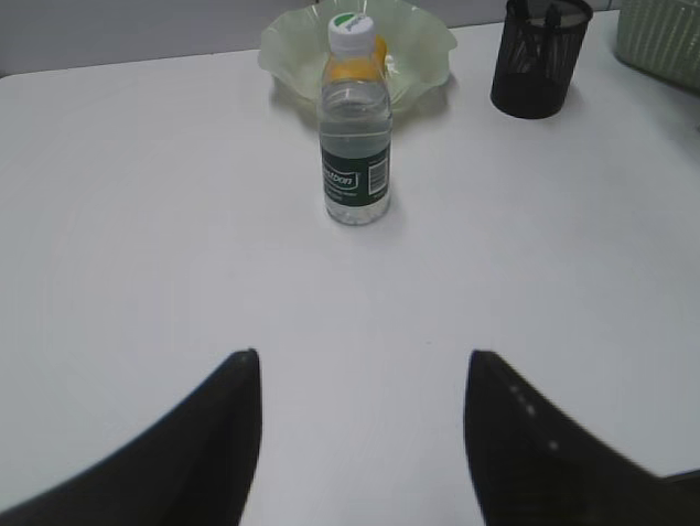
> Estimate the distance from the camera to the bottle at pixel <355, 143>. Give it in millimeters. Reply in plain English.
That's 409mm.
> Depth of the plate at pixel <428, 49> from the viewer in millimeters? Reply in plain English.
Maybe 600mm.
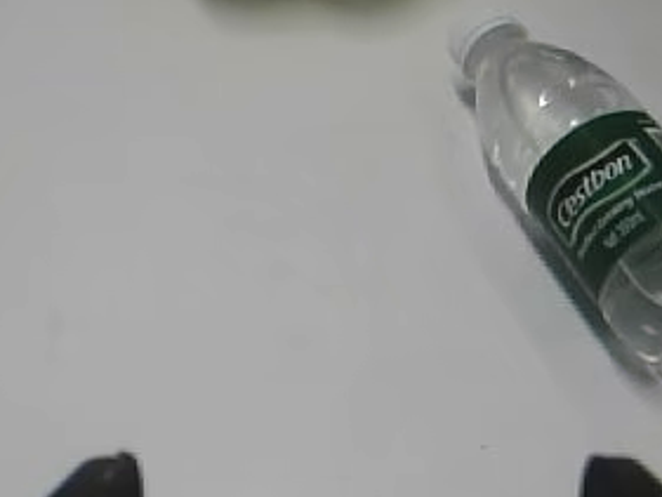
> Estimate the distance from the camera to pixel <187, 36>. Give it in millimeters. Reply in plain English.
That's 557mm.
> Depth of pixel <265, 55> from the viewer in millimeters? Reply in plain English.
Maybe 545mm.
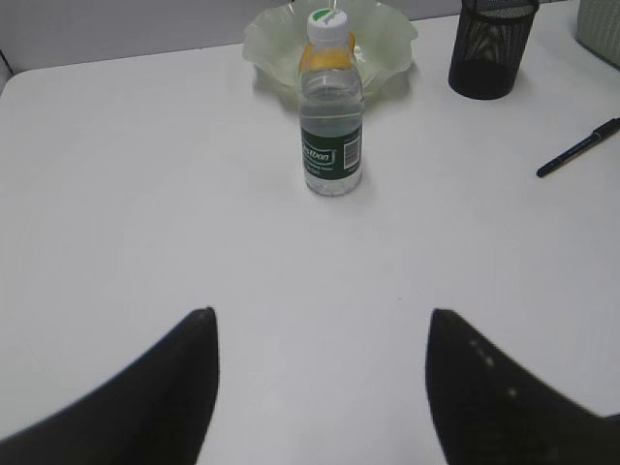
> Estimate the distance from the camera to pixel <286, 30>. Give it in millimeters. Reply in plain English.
That's 636mm.
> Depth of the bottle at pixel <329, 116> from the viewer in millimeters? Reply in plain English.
Maybe 407mm.
